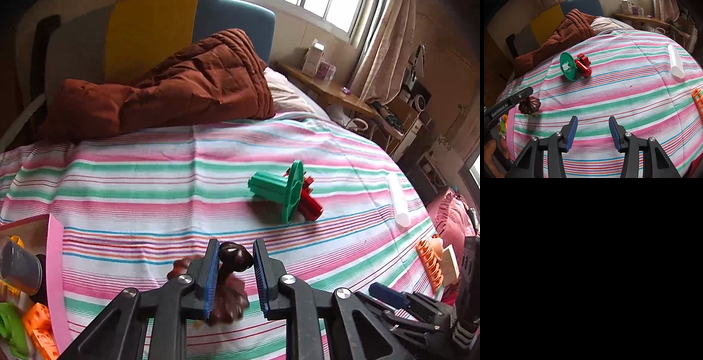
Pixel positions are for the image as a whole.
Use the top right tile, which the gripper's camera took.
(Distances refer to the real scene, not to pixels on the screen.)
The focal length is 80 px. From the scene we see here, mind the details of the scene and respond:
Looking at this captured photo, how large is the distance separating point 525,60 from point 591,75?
0.376 meters

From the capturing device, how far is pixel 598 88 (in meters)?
0.182

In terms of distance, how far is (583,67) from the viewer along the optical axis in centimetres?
19.6

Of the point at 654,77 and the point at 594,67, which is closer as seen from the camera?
the point at 654,77

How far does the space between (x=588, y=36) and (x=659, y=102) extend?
1.261 ft

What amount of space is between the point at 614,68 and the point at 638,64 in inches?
2.72

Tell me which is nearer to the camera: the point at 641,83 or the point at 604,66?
the point at 641,83

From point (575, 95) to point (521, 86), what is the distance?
1.016 feet

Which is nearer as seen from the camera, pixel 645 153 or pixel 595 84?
pixel 645 153

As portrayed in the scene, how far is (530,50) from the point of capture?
0.678 meters

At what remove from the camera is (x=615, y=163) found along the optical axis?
0.099 m

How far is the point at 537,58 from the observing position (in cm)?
30.7

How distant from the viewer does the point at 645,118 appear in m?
0.123

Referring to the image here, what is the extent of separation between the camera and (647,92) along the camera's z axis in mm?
146

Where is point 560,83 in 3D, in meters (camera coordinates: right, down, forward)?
(-0.092, -0.035, 0.221)

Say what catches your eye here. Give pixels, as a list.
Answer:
- orange plastic ladder-like rack (698, 102)
- white half-round tube (675, 63)

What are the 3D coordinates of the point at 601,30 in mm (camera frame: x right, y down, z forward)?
(46, -339, 343)

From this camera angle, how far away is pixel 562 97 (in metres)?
0.193
